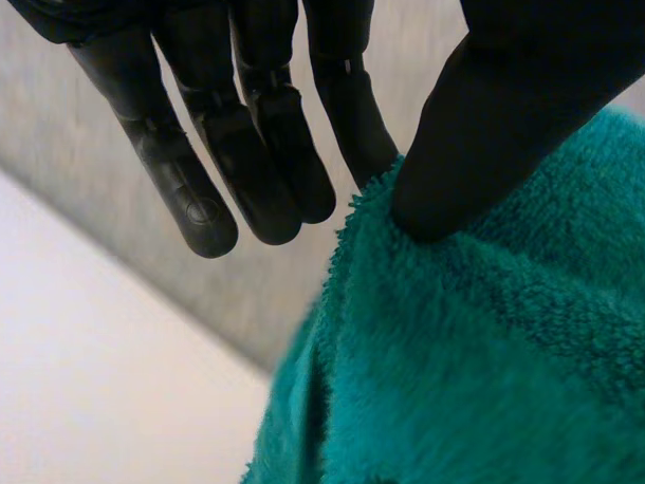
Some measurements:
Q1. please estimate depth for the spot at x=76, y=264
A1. 0.457 m.

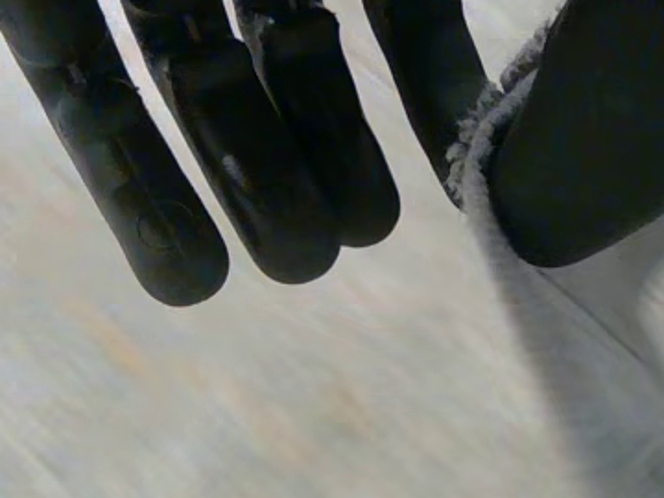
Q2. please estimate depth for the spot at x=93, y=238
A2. 0.679 m.

